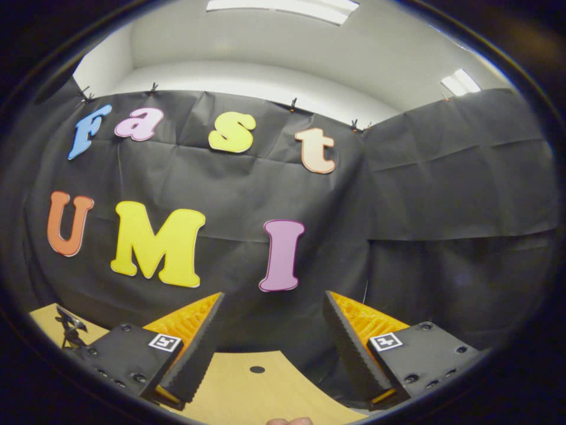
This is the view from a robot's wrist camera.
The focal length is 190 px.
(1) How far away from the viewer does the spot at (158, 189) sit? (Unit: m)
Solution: approx. 0.73 meters
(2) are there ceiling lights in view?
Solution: Yes, there are.
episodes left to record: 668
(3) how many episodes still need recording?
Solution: 668 episodes
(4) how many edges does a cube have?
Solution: 12 edges
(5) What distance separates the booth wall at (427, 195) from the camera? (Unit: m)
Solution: approx. 0.78 meters
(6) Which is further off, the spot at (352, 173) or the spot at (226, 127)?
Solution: the spot at (352, 173)
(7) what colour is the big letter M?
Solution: The letter M is yellow.
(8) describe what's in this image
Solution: A fisheye view shows a two-jaw gripper in front of a dark cloth backdrop with colourful letters on it, with a wooden-looking surface below.
